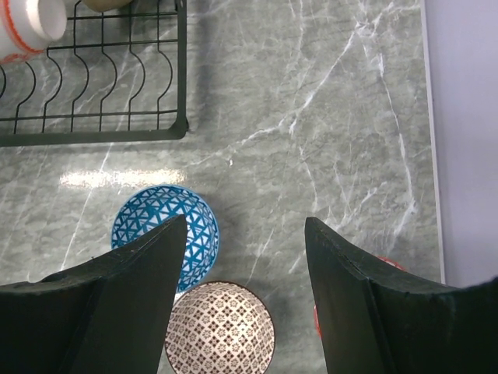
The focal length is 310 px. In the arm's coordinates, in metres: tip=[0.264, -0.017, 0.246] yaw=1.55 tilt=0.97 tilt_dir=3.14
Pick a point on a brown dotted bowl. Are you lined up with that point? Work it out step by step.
Brown dotted bowl: at (220, 333)
Spot straight below the gripper: (256, 218)
Gap right in the picture ≈ -0.039 m
Gap up in the picture ≈ -0.130 m
Picture right, in the arm's axes = (cos(yaw), sin(yaw)) = (cos(1.55), sin(1.55)) = (0.021, 1.000)
Picture up, in the arm's axes = (-sin(yaw), cos(yaw)) = (-1.000, 0.021)
Move = gap right × picture right + gap up × picture up = -0.039 × (0.021, 1.000) + (-0.130) × (-1.000, 0.021) = (0.129, -0.042) m
Target = tip + move = (0.264, -0.017) + (0.129, -0.042) = (0.393, -0.059) m
Distance to move = √(0.129² + (-0.042)²) = 0.136 m
Lined up (within 0.02 m)? 0.136 ≥ 0.02, so no
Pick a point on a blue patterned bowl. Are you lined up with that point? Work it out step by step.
Blue patterned bowl: at (158, 202)
Spot straight below the gripper: (256, 218)
Gap right in the picture ≈ -0.115 m
Gap up in the picture ≈ 0.018 m
Picture right, in the arm's axes = (cos(yaw), sin(yaw)) = (cos(1.55), sin(1.55)) = (0.021, 1.000)
Picture up, in the arm's axes = (-sin(yaw), cos(yaw)) = (-1.000, 0.021)
Move = gap right × picture right + gap up × picture up = -0.115 × (0.021, 1.000) + 0.018 × (-1.000, 0.021) = (-0.020, -0.115) m
Target = tip + move = (0.264, -0.017) + (-0.020, -0.115) = (0.244, -0.132) m
Distance to move = √((-0.020)² + (-0.115)²) = 0.117 m
Lined up (within 0.02 m)? 0.117 ≥ 0.02, so no
